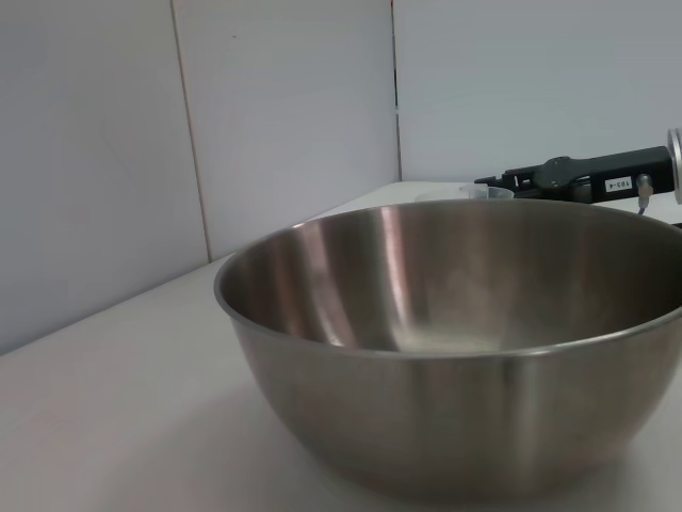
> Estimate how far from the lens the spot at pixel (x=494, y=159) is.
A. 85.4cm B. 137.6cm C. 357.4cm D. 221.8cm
A
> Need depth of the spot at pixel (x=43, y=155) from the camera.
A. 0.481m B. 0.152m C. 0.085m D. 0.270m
A
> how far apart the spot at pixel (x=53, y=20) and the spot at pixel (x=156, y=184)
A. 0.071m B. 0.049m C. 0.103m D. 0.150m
D
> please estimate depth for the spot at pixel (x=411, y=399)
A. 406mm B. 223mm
B
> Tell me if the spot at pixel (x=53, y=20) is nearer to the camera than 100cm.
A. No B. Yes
B
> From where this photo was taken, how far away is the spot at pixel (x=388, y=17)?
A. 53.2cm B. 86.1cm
B
